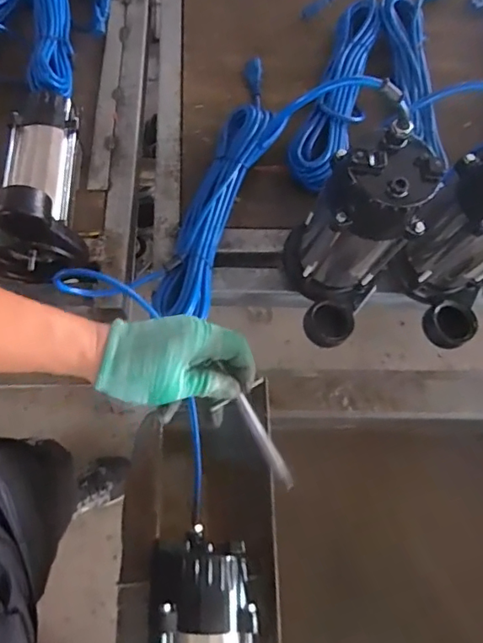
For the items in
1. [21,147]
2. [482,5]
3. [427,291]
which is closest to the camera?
[21,147]

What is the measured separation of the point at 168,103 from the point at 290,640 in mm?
792

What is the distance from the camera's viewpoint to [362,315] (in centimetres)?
151.8

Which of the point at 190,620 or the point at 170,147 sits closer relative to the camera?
the point at 190,620

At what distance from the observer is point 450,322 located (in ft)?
2.09

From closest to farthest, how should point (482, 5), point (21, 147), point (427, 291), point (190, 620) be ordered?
point (190, 620)
point (21, 147)
point (427, 291)
point (482, 5)

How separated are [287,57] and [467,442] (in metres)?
0.64

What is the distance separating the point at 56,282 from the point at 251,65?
1.477ft

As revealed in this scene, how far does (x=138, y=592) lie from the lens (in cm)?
53.0

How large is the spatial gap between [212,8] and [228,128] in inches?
11.09

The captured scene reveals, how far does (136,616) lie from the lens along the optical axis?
0.53 m

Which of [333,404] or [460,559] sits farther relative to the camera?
[460,559]

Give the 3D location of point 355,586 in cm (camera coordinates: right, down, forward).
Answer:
(15.6, 36.7, 77.2)

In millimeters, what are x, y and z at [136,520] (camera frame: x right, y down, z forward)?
(-113, 209, 555)

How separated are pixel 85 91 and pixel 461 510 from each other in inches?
31.70

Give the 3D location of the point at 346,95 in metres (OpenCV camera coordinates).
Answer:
(0.147, -0.321, 0.704)

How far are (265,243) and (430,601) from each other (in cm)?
52.0

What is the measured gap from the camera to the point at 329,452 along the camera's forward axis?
828mm

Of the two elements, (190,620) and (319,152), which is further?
(319,152)

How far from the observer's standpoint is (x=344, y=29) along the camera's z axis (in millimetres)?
764

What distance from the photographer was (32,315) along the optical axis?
39.4 centimetres

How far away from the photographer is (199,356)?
436 millimetres

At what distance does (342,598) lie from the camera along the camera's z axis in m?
0.77
